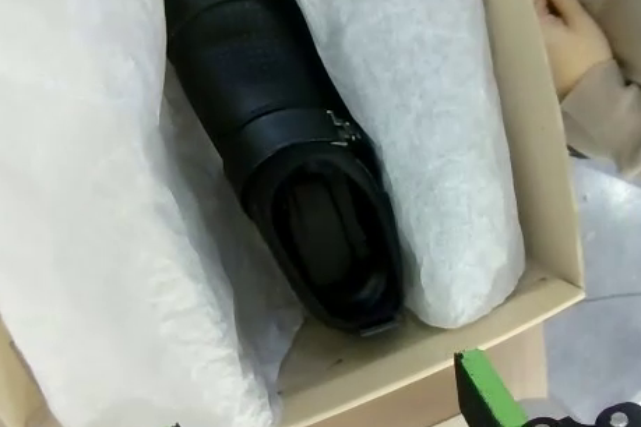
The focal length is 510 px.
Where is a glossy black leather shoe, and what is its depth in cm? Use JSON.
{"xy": [300, 161], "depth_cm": 23.6}
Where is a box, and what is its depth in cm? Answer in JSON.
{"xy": [362, 370], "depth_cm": 28.3}
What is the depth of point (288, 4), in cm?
24.2
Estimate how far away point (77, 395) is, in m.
0.307
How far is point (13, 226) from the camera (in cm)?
27.2
